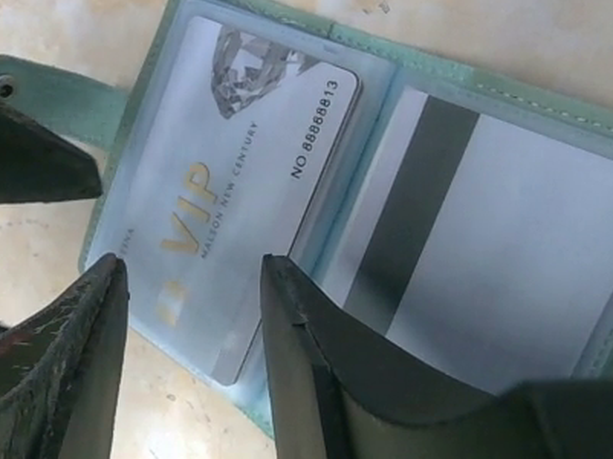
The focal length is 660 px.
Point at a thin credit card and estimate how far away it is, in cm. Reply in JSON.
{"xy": [256, 101], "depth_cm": 16.8}
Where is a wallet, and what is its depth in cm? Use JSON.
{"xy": [531, 231], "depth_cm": 12.5}
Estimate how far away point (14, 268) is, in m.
0.252
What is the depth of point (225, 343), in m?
0.170
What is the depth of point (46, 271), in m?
0.239
